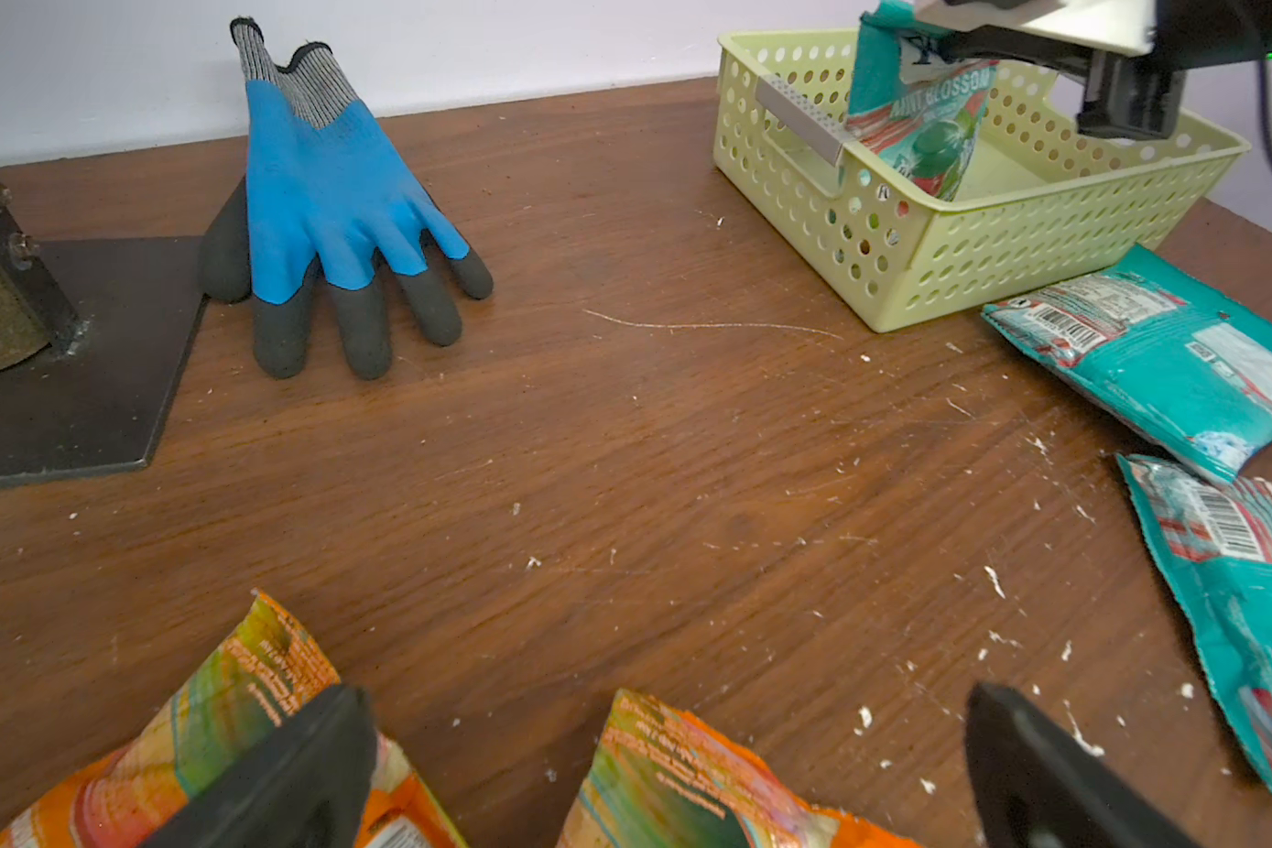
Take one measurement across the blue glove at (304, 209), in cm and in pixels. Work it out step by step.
Physical span: about 12.3 cm
Edge pixels: (202, 283), (393, 146)
Apparent span = sqrt((393 - 202)^2 + (283 - 146)^2) = 235 px
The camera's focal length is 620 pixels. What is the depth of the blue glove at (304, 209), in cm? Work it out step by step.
Depth = focal length * physical span / apparent span = 620 * 12.3 / 235 = 32.5 cm
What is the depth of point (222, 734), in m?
0.16
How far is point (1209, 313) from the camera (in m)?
0.37
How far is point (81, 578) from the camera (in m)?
0.21
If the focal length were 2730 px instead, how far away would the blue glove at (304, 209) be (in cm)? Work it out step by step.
Depth = focal length * physical span / apparent span = 2730 * 12.3 / 235 = 142.9 cm
